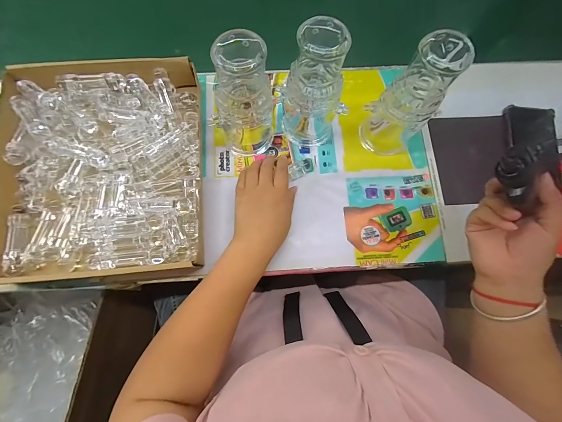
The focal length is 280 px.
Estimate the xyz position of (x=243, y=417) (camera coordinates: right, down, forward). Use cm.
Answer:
(-2.9, 16.1, 21.7)

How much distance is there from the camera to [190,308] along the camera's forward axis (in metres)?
0.325

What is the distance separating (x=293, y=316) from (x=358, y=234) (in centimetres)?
15.2

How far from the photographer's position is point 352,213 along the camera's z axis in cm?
41.5

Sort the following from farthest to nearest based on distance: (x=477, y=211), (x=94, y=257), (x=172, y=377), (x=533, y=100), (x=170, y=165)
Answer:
(x=533, y=100)
(x=170, y=165)
(x=94, y=257)
(x=477, y=211)
(x=172, y=377)

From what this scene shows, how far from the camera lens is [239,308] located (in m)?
0.345

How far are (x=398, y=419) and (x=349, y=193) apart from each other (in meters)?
0.281

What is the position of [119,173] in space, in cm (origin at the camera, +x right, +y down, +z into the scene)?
(-21.9, -5.1, 37.8)

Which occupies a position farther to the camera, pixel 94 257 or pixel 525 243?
pixel 94 257

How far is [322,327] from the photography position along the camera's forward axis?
387 millimetres

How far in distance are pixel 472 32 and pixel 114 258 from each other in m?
1.108

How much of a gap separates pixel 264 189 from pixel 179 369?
0.223m

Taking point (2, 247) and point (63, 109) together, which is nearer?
point (2, 247)

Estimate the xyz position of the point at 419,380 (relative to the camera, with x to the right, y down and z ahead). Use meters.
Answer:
(0.122, 0.149, 0.245)

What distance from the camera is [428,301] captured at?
1.668 ft

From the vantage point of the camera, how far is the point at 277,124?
449mm

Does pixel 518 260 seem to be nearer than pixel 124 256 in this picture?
Yes

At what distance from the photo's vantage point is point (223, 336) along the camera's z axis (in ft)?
1.068

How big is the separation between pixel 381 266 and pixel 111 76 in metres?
0.487

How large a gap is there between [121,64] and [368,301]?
21.74 inches

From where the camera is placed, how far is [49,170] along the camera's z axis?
383 mm

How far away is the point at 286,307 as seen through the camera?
42.8 cm

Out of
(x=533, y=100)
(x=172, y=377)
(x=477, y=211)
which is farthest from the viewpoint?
(x=533, y=100)
